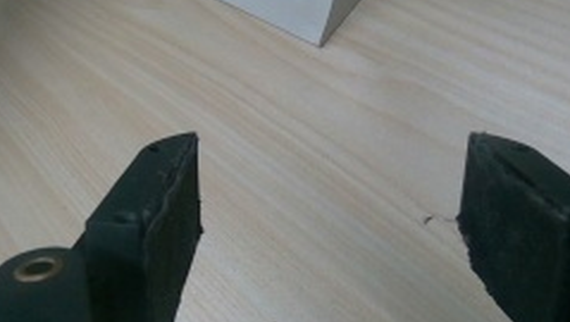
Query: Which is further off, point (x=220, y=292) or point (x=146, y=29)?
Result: point (x=146, y=29)
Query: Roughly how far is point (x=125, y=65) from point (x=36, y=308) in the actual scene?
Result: 22.2 cm
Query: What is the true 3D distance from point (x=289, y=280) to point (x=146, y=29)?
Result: 15.8 cm
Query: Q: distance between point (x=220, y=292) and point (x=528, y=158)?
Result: 13.9 cm
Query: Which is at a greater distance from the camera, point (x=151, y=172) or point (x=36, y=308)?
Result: point (x=151, y=172)
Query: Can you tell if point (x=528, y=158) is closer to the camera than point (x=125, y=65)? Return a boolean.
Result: true
